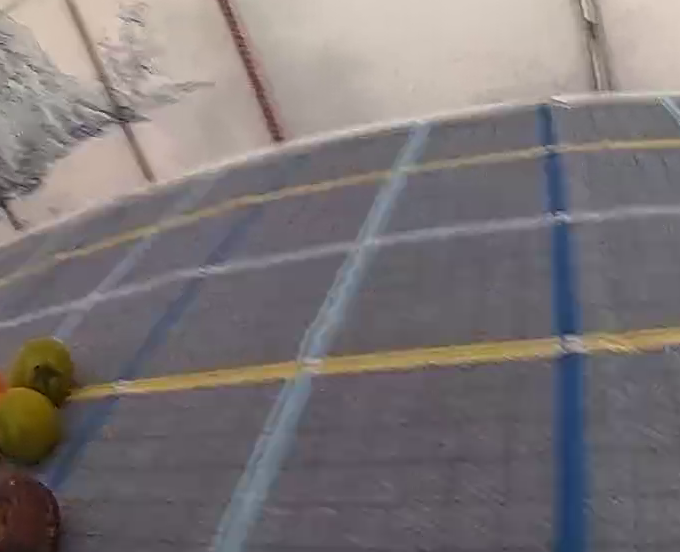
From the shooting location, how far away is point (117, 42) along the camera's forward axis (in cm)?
114.9

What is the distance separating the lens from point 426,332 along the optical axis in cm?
25.1

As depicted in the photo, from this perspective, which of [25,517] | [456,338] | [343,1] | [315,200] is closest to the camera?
[25,517]

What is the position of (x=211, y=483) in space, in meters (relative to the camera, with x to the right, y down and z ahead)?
(-0.047, 0.074, 0.211)

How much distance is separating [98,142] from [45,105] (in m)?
0.177

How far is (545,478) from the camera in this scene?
0.167 meters

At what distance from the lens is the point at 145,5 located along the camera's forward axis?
103.0cm

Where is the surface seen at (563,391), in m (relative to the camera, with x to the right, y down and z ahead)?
(0.076, 0.037, 0.197)

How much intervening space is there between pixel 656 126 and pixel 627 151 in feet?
0.196

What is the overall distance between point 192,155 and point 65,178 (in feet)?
1.488

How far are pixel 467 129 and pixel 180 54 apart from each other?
2.437 ft

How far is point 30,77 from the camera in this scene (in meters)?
1.301

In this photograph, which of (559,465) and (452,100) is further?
(452,100)

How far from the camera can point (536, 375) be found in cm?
20.8

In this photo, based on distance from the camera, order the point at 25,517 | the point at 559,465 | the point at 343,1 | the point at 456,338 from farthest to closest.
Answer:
1. the point at 343,1
2. the point at 456,338
3. the point at 25,517
4. the point at 559,465

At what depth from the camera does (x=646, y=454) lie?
0.162 m

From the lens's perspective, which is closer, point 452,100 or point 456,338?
point 456,338

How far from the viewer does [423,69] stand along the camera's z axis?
2.867 feet

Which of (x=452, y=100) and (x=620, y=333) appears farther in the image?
(x=452, y=100)

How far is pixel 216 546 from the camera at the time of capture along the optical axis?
18.2 centimetres

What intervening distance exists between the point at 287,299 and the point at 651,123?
300mm

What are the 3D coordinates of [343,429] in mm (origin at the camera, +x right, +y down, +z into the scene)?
(1, 55, 215)

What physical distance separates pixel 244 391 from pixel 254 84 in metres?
0.800
